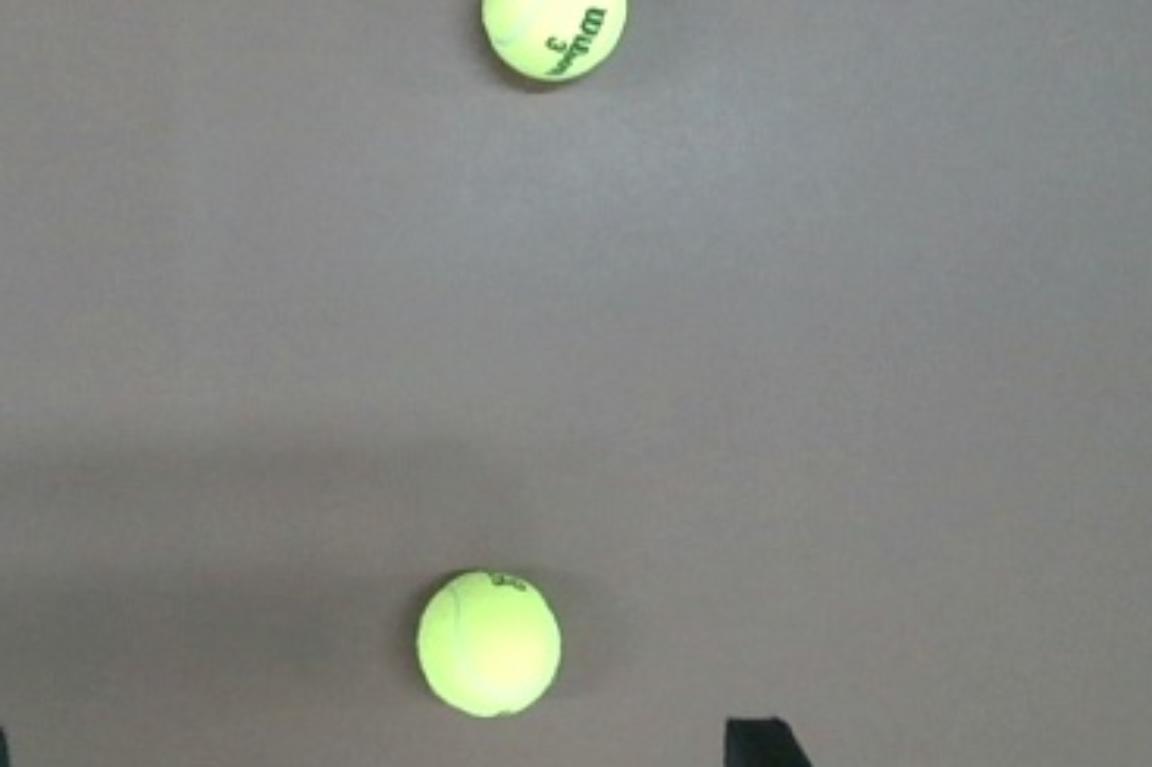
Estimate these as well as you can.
Quick check: width of the tennis ball located at x=486, y=640 in inches?

2.6 in

